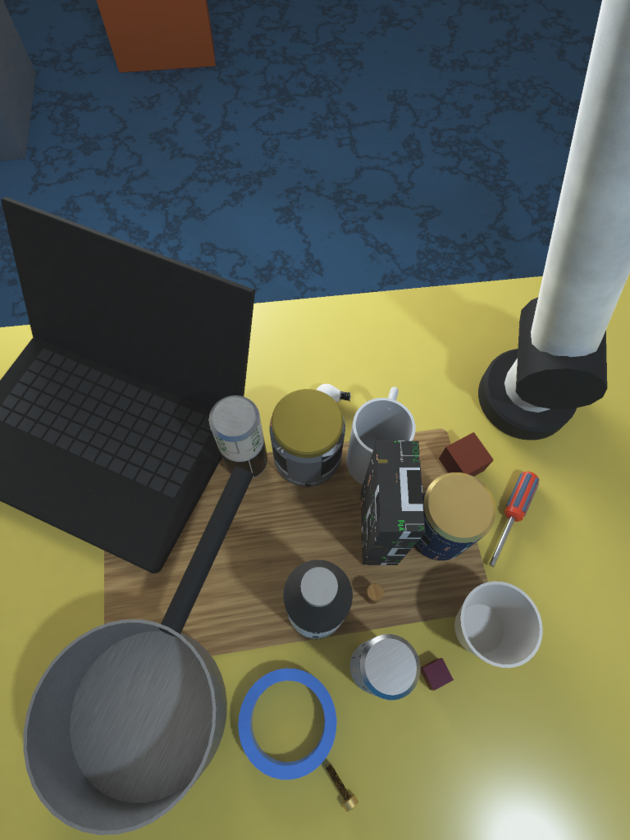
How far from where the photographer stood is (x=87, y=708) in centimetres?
58.2

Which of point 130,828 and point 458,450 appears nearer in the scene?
point 130,828

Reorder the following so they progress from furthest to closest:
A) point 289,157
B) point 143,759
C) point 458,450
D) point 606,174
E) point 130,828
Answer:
point 289,157
point 458,450
point 143,759
point 130,828
point 606,174

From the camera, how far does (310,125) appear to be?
1889 mm

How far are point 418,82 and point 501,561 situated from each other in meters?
1.916

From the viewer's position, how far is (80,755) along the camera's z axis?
1.852 ft

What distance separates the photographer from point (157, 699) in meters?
0.586

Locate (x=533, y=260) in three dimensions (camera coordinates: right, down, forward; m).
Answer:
(0.654, -0.477, 1.664)

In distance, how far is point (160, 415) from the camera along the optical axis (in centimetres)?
71.0

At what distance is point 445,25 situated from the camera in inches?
83.51

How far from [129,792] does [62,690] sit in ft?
0.396

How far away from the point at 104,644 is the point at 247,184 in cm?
154.7

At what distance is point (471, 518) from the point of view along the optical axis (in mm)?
561

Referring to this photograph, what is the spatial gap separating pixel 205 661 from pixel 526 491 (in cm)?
40.8

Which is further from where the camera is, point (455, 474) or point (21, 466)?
point (21, 466)

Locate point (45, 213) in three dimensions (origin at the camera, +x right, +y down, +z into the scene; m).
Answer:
(-0.299, -0.229, 0.617)

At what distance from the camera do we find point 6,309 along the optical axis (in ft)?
5.149

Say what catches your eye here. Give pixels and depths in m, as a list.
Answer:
- screwdriver (517, 506): 0.657 m
- block (435, 673): 0.583 m
